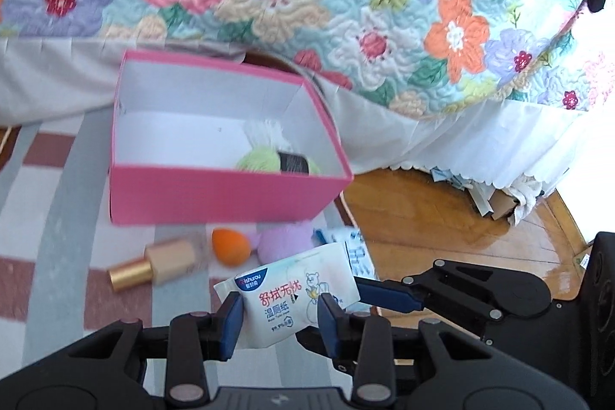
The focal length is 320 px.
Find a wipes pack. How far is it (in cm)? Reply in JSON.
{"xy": [280, 293], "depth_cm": 16.3}
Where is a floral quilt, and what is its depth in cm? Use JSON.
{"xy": [425, 40], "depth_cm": 37.5}
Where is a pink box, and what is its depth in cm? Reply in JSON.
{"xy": [181, 109], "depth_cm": 46.7}
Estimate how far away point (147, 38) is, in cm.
39.4
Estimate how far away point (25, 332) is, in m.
0.228
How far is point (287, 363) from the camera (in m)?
0.336
